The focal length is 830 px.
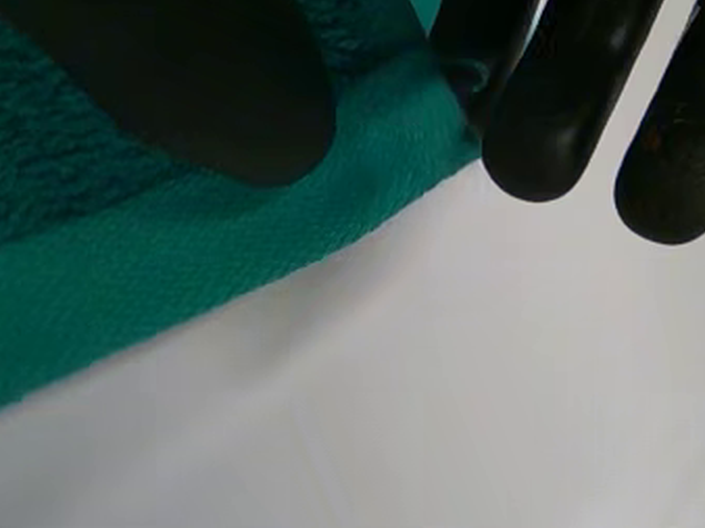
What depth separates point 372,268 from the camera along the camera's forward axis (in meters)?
0.244

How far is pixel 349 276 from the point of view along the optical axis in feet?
0.779

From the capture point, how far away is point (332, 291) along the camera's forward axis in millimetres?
232

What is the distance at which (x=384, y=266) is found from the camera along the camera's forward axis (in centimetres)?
24.7
